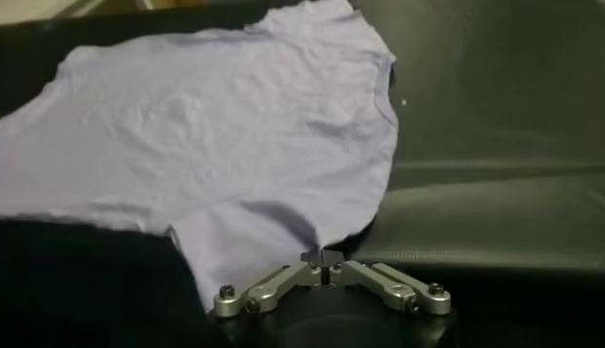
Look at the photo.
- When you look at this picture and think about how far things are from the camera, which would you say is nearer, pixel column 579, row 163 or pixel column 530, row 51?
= pixel column 579, row 163
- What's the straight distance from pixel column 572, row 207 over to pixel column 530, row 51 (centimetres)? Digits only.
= 29.4
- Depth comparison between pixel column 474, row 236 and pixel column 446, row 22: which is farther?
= pixel column 446, row 22
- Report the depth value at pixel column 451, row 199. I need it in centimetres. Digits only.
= 31.2
